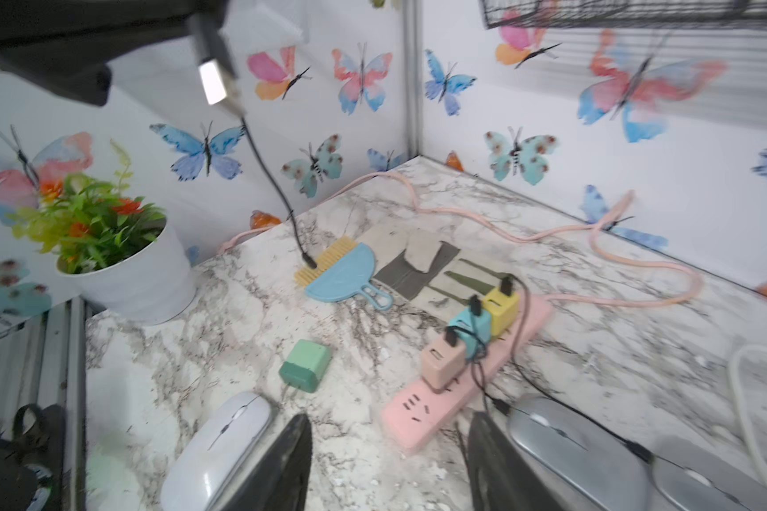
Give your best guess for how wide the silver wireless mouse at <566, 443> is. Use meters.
0.055 meters
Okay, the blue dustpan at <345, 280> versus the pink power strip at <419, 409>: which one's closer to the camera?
the pink power strip
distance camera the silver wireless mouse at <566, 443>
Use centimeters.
25.9 centimeters
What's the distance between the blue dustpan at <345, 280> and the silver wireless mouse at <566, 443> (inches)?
12.2 inches
